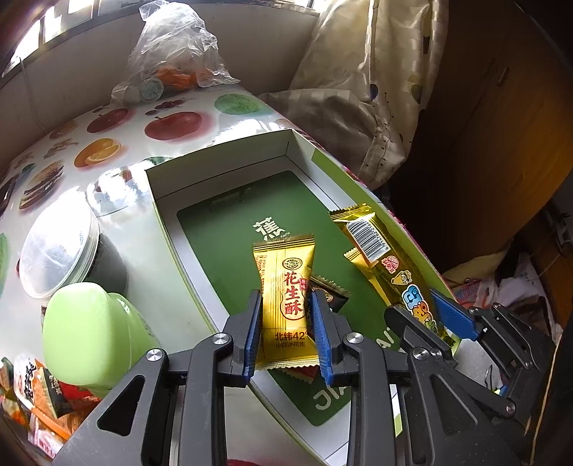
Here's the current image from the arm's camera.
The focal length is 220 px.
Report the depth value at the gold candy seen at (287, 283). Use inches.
4.5 in

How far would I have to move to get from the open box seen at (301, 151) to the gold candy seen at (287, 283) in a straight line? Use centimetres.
14.6 cm

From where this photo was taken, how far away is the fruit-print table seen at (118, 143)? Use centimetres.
20.7 cm

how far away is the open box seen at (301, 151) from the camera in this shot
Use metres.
0.207 m

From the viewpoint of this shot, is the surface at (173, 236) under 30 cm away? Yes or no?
yes

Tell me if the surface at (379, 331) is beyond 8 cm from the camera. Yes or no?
yes

